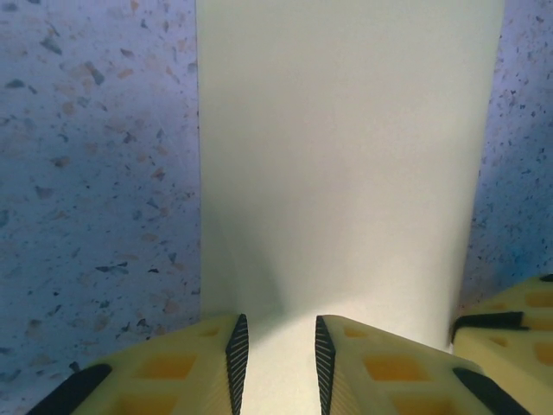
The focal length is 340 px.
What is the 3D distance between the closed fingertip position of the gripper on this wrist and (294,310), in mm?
11

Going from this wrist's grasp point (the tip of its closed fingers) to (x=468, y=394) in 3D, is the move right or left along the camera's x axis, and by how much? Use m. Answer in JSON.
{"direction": "right", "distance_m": 0.030}

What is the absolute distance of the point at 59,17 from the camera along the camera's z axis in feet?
0.22

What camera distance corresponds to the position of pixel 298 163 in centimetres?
9.3

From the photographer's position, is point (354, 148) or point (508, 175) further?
point (508, 175)

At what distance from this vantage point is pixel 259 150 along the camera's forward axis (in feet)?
0.29

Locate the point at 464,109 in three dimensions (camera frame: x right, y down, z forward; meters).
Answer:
(0.065, -0.034, 0.115)

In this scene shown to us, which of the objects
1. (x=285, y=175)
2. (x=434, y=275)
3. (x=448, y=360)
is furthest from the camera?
(x=434, y=275)

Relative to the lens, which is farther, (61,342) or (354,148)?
(354,148)

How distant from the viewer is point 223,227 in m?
0.09

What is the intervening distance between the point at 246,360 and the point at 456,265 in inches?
3.45

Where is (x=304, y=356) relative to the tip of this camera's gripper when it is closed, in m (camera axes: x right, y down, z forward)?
(0.008, 0.014, 0.015)

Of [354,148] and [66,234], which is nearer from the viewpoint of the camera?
[66,234]

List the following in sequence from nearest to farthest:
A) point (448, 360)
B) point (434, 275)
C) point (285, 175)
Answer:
point (448, 360)
point (285, 175)
point (434, 275)

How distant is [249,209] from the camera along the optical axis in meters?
0.09

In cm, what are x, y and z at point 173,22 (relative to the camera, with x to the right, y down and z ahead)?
(-2.3, -4.1, 7.5)

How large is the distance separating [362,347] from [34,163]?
78 millimetres

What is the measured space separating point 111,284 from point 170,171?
3.1cm

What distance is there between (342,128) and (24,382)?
10.2 cm

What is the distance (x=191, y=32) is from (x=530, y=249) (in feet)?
0.53

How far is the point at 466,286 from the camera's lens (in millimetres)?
135

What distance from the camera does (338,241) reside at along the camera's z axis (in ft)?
0.34

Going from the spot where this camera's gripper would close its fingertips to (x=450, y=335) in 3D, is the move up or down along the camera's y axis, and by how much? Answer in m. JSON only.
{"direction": "down", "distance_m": 0.019}

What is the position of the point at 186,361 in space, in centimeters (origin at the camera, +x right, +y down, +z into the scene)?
(-1.8, 3.1, 6.7)

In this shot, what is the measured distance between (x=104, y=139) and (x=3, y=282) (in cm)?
3.7

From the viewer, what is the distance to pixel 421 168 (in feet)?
0.37

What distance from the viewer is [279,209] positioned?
0.09 meters
